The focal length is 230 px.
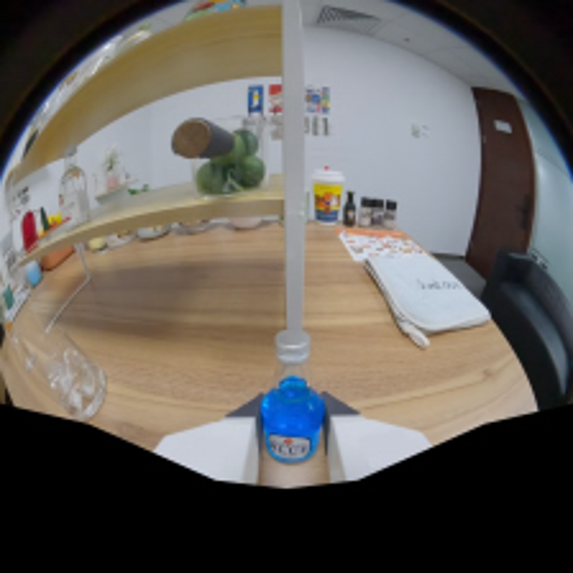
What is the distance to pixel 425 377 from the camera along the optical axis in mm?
189

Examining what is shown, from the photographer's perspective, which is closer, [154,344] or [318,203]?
[154,344]

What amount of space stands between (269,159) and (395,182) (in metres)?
1.174

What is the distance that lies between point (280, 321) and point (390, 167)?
2059 millimetres

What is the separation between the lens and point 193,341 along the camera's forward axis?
239 mm

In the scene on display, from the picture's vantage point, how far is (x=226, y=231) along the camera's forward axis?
0.556 meters

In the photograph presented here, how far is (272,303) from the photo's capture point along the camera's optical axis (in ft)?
0.991

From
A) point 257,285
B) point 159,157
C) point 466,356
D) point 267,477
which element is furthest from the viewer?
point 159,157

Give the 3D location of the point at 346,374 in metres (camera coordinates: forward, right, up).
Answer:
(0.204, 0.059, -0.086)

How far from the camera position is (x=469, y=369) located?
183 millimetres

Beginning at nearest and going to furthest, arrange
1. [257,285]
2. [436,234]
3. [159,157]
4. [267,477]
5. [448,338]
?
[267,477], [448,338], [257,285], [159,157], [436,234]

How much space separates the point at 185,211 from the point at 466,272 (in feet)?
9.257

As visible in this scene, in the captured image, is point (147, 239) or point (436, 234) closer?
point (147, 239)

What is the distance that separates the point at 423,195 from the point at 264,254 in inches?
85.42

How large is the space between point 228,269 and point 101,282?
301mm

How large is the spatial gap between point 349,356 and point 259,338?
0.330 ft

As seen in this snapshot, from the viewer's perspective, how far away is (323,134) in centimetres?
153.8

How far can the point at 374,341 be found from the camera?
0.239 meters

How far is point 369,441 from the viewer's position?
0.067 meters

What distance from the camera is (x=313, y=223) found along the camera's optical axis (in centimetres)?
59.2

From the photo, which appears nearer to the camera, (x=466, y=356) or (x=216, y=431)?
(x=216, y=431)

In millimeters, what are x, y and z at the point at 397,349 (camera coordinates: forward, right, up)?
(226, 126, -70)

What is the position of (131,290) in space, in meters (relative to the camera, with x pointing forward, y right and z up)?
(0.331, -0.277, -0.004)
